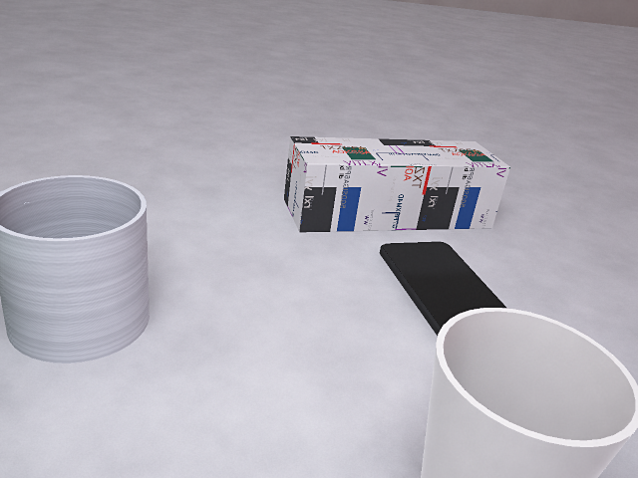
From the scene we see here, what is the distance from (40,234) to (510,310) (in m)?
0.303

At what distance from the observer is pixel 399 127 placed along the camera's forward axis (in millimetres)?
860

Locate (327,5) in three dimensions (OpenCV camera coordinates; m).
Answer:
(0.030, -0.839, 2.063)

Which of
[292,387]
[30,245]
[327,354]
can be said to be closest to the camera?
[30,245]

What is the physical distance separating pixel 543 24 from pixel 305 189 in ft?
7.400

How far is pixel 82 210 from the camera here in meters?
0.394

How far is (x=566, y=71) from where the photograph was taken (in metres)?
1.464

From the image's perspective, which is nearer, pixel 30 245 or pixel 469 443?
pixel 469 443

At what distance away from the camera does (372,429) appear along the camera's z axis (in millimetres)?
333

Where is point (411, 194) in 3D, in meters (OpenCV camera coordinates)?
(0.087, -0.042, 0.544)

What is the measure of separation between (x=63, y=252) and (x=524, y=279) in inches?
14.82

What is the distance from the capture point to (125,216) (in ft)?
1.281

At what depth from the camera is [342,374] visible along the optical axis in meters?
0.371

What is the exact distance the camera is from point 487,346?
0.281m

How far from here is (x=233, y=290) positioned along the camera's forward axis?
0.440 metres

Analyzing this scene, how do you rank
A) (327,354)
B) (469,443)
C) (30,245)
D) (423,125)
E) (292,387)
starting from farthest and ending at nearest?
(423,125)
(327,354)
(292,387)
(30,245)
(469,443)

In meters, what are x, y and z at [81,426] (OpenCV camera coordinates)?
(-0.128, 0.101, 0.310)

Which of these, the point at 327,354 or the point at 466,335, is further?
the point at 327,354

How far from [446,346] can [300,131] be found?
1.873 feet

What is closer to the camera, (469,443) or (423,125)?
(469,443)

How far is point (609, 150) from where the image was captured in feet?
2.912

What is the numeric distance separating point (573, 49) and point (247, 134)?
1486mm

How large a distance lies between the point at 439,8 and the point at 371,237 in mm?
2178
